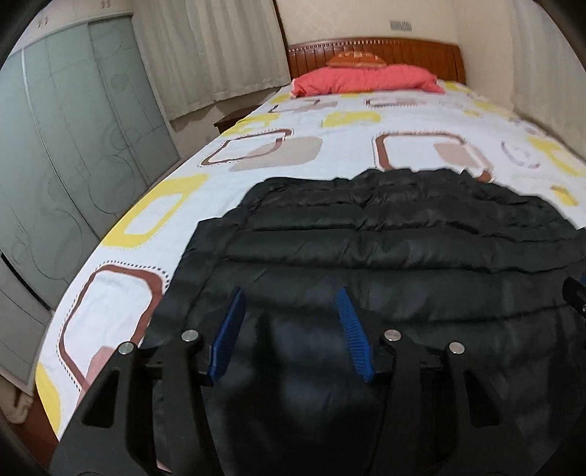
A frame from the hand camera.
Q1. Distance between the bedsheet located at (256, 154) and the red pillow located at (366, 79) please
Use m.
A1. 1.00

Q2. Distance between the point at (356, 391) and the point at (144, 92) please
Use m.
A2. 2.80

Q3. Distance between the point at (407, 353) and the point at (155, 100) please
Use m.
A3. 2.82

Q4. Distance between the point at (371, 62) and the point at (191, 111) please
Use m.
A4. 1.72

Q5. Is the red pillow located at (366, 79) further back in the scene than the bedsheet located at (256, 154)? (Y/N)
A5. Y

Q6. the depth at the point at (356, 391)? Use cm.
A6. 10

